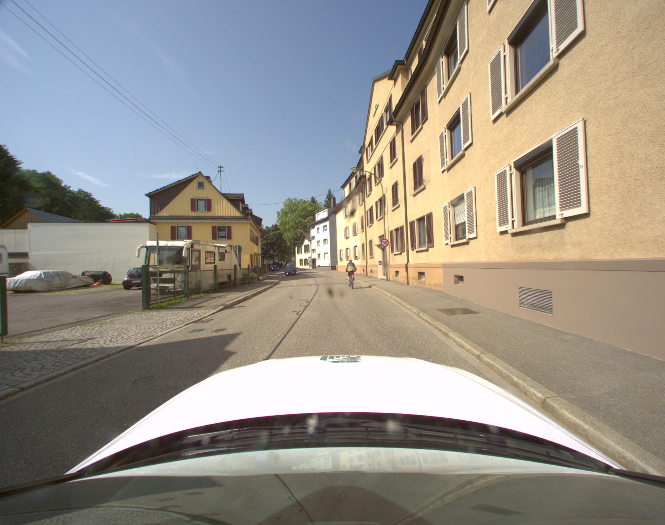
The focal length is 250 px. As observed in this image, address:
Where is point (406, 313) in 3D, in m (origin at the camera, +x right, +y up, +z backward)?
(2.01, -1.52, -7.27)

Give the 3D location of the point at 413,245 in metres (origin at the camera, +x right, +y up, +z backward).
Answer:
(4.01, 0.78, -13.01)

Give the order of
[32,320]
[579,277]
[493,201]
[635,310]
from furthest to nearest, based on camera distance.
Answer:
[32,320] → [493,201] → [579,277] → [635,310]

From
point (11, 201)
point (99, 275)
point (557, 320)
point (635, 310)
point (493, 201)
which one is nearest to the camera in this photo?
point (635, 310)

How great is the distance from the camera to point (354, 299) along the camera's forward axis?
10.2 meters

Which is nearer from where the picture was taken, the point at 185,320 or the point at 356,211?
the point at 185,320

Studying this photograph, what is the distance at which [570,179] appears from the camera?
13.8 feet

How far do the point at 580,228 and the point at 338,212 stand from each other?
34290 mm

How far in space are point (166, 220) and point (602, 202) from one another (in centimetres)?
2763

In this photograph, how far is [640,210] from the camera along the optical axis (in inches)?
130

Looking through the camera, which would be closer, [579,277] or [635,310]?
[635,310]

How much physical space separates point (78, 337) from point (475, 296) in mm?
10661

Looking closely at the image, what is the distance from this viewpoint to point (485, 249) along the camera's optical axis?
7.10 m

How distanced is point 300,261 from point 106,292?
158 feet

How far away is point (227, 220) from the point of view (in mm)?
23990

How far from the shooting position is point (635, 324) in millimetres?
3357

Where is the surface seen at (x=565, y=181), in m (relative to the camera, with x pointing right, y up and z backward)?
(3.97, 1.36, -4.32)

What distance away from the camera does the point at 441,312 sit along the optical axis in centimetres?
663

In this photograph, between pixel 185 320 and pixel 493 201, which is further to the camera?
pixel 185 320

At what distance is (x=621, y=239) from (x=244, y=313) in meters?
9.10

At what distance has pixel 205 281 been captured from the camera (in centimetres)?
1556

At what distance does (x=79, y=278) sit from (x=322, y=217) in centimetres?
3961

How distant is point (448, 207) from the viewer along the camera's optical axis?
938 cm
